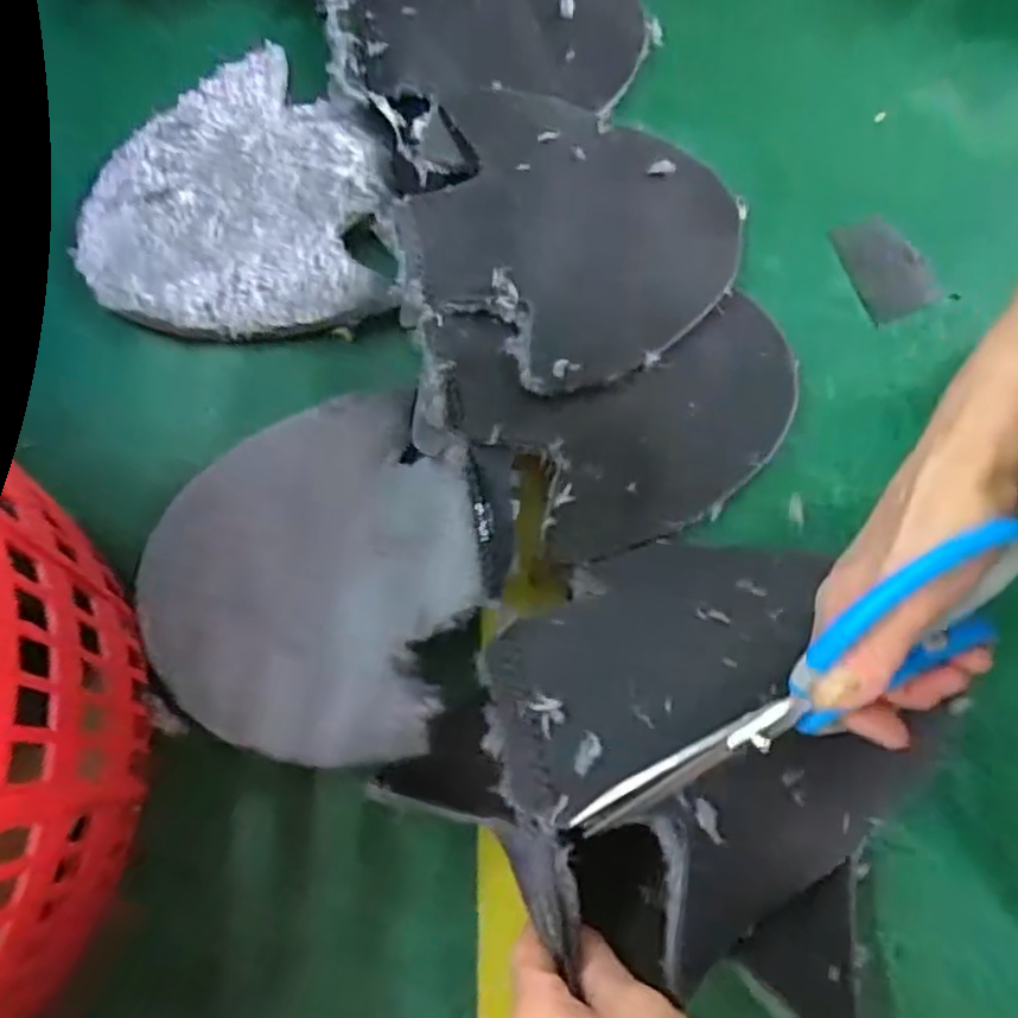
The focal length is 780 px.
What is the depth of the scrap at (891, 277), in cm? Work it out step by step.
Endpoints: (861, 220), (910, 314)
Physical size ≈ 6.7 cm
Apparent size = √((910 − 861)² + (314 − 220)²) = 106 px
Distance from the camera = focal length × physical size ÷ apparent size = 780 × 6.7 ÷ 106 = 49.3 cm
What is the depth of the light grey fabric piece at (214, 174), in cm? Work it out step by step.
Endpoints: (87, 194), (391, 194)
Physical size ≈ 19.4 cm
Apparent size = 391 − 87 = 304 px
Distance from the camera = focal length × physical size ÷ apparent size = 780 × 19.4 ÷ 304 = 49.8 cm
